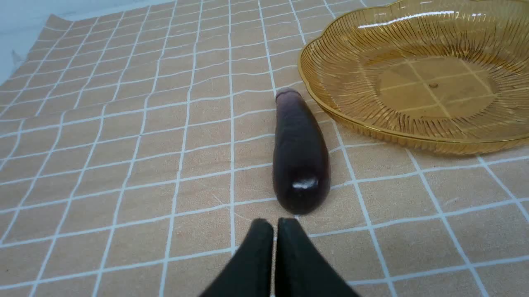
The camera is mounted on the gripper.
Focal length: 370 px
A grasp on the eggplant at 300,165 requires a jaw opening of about 4.0 cm.
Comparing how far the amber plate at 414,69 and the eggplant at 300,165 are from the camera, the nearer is the eggplant.
